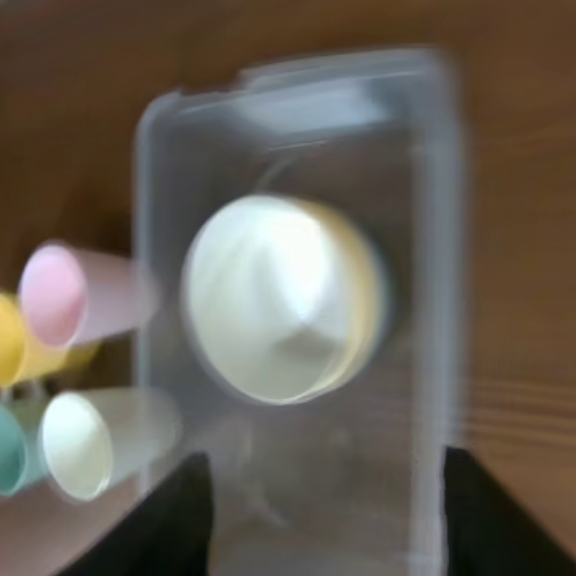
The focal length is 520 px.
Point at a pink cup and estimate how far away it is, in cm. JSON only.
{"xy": [89, 298], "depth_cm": 37.2}
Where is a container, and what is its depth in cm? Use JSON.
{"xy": [332, 129], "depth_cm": 34.8}
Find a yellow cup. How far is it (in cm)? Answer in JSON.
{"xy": [10, 359], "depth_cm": 44.5}
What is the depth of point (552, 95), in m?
0.30
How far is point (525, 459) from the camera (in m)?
0.31
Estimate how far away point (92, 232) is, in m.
0.49
